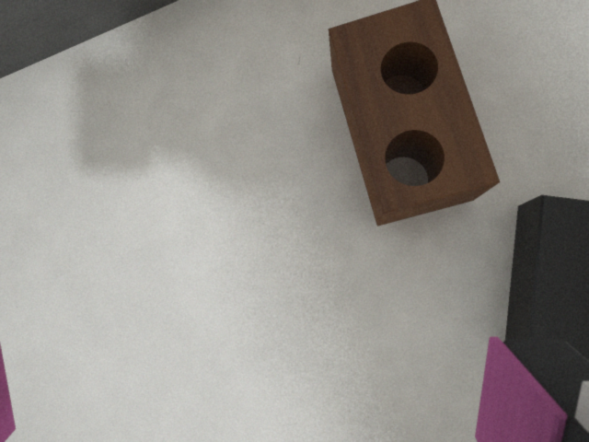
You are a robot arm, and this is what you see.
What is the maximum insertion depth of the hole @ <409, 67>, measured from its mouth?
3.0 centimetres

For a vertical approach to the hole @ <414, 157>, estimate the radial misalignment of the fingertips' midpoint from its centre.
8.7 centimetres

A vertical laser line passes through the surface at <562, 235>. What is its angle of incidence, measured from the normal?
0°

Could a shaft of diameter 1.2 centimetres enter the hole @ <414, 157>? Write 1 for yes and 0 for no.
1

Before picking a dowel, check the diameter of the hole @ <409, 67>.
2.4 centimetres

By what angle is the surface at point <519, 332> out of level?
90°

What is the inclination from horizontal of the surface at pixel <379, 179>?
1°

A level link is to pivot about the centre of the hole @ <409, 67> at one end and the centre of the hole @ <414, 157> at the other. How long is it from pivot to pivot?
4.0 centimetres

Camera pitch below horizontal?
79°

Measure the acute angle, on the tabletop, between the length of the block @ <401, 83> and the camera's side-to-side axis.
76°

